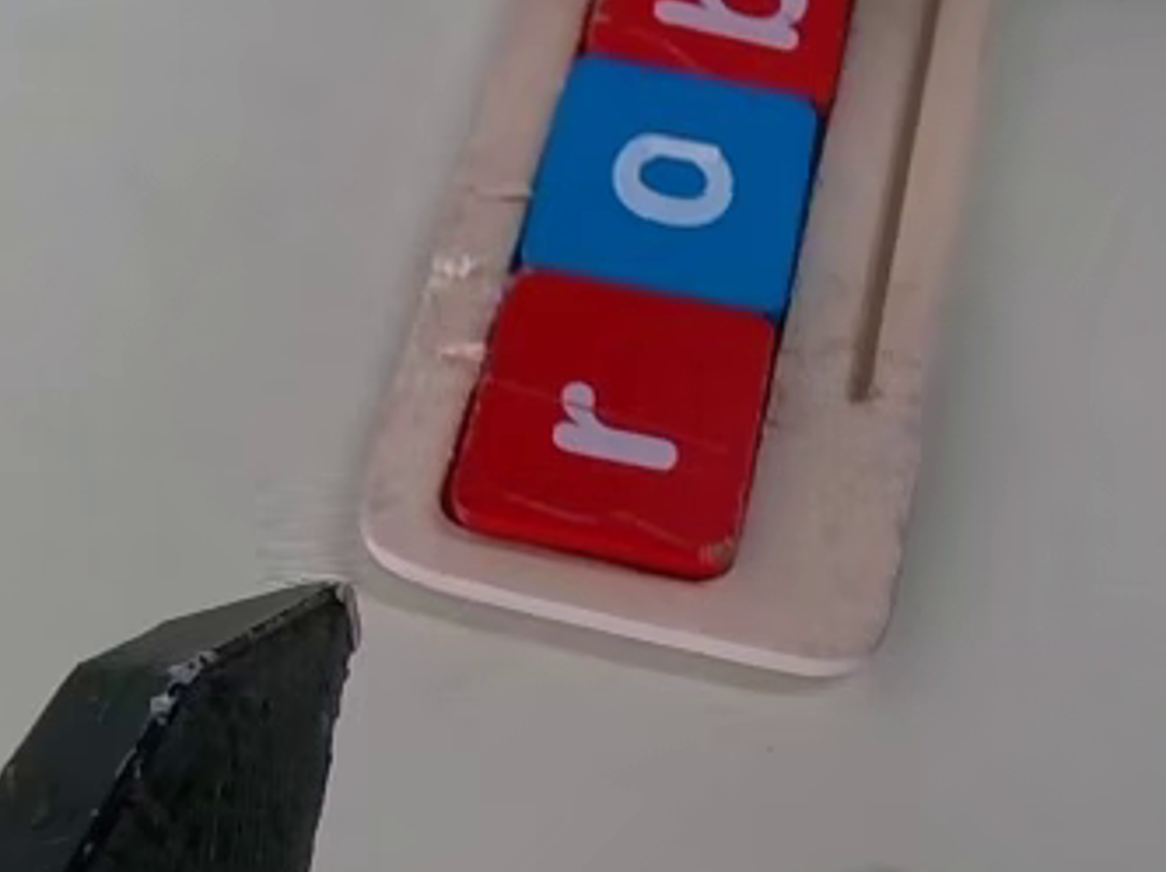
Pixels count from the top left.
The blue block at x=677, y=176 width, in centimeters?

2.9 centimeters.

